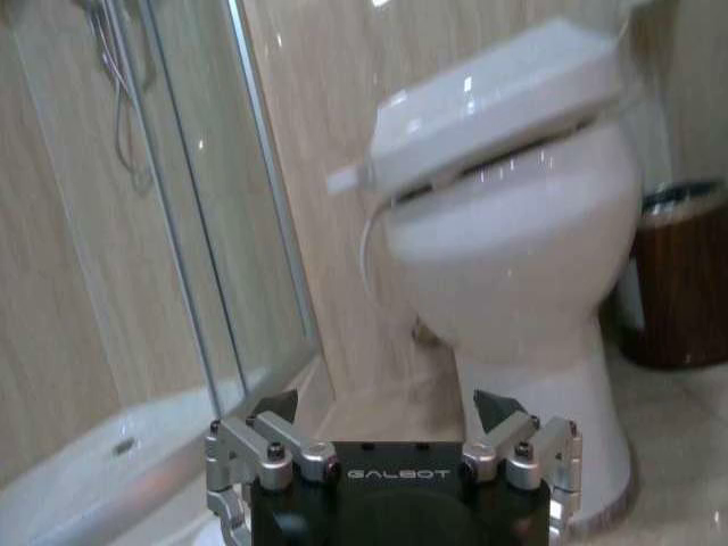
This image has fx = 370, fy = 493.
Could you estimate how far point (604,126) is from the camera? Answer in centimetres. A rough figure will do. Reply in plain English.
The depth of point (604,126) is 44 centimetres.
